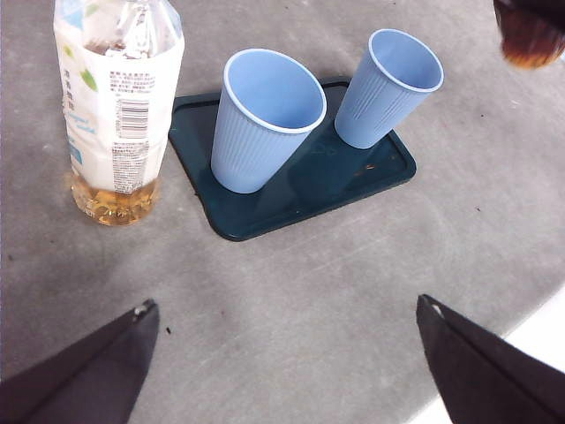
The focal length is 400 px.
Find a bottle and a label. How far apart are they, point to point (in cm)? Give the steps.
Bottle: at (120, 48), depth ≈ 19.1 cm
Label: at (118, 99), depth ≈ 20.9 cm
Offset across the image ≈ 2.1 cm
Depth offset = 20.9 − 19.1 = 1.8 cm
Distance = √(offset across the image² + depth offset²) = √(2.1² + 1.8²) = 2.8 cm
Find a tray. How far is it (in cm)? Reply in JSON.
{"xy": [328, 174], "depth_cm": 43.0}
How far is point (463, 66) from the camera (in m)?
0.648
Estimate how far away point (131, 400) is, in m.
0.106
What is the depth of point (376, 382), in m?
0.339
